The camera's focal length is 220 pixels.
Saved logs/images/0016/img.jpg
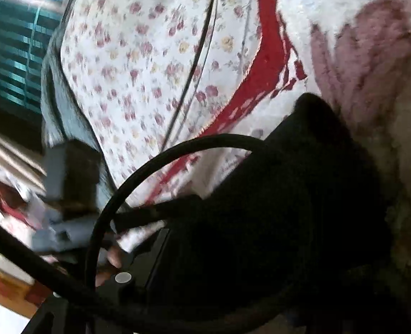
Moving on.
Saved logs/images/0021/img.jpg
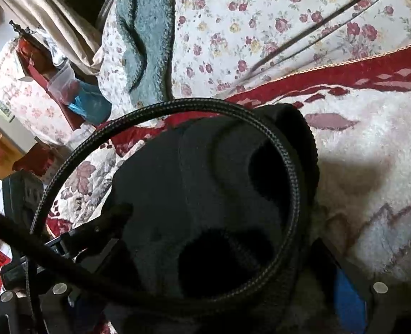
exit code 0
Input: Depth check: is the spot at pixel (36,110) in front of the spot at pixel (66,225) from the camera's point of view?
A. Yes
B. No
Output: B
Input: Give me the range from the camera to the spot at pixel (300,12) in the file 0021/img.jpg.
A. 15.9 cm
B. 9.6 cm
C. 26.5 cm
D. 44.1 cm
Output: C
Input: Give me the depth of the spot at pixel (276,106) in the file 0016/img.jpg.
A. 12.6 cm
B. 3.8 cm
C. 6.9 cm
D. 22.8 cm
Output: D
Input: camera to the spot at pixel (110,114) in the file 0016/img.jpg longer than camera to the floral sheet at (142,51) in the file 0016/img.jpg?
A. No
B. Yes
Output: B
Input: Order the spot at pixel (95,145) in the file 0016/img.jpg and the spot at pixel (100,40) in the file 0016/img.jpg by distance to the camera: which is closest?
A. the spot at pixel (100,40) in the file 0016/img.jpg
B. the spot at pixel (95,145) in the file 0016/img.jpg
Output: A
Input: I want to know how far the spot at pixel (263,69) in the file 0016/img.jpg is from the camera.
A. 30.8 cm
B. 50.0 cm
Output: A
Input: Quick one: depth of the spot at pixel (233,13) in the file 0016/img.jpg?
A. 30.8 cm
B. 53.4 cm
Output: A
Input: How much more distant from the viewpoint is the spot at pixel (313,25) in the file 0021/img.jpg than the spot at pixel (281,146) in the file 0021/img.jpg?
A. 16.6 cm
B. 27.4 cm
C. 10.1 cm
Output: A
